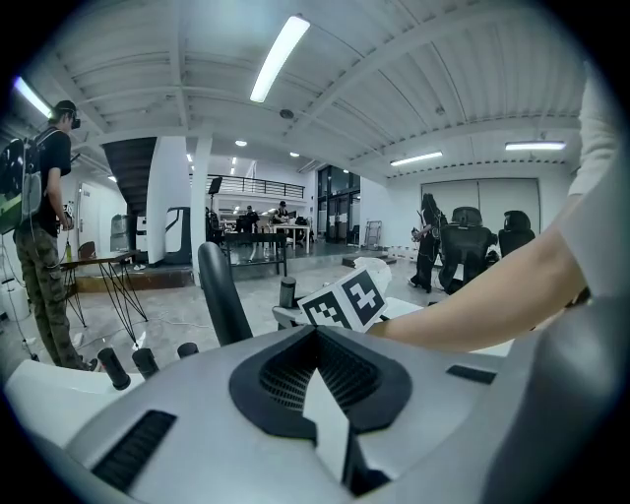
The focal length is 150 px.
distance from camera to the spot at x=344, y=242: 5.9 m
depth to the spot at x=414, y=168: 3.6 m
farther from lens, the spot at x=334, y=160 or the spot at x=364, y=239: The spot at x=364, y=239
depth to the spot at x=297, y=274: 3.1 m
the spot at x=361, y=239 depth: 5.6 m
